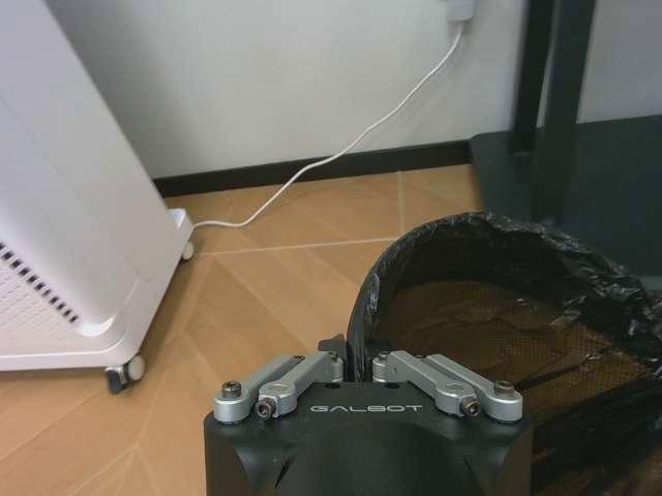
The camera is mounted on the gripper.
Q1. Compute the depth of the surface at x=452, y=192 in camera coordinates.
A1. 88.0 cm or so.

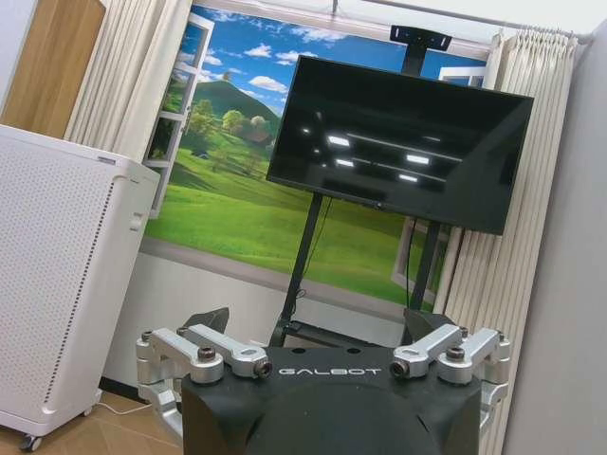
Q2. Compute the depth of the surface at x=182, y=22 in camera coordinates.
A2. 183.9 cm or so.

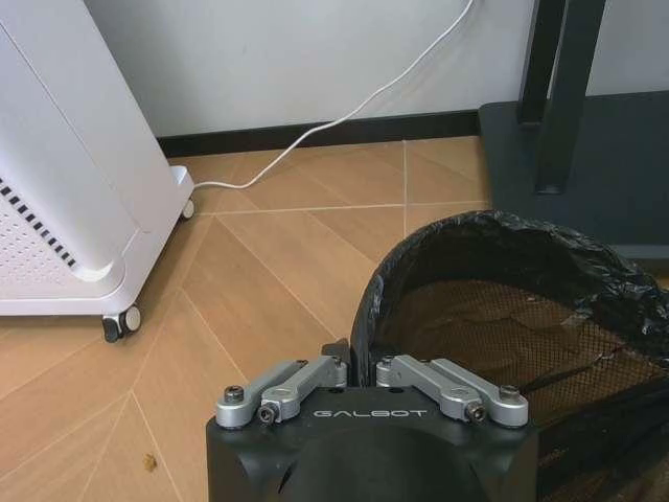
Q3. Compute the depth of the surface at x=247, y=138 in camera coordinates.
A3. 100.6 cm or so.

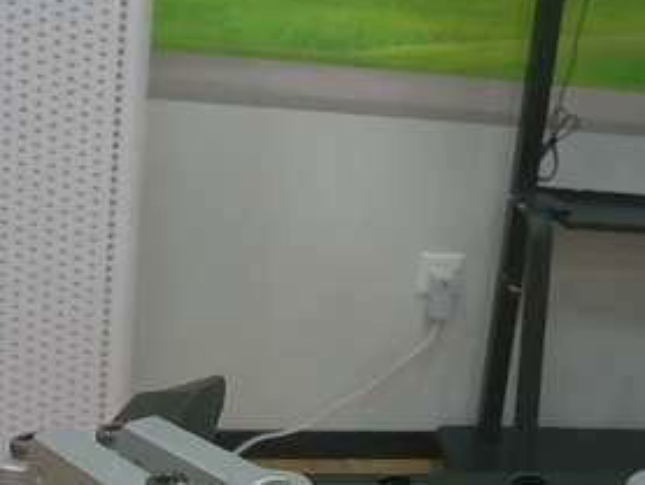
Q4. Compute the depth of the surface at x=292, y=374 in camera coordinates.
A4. 181.3 cm or so.

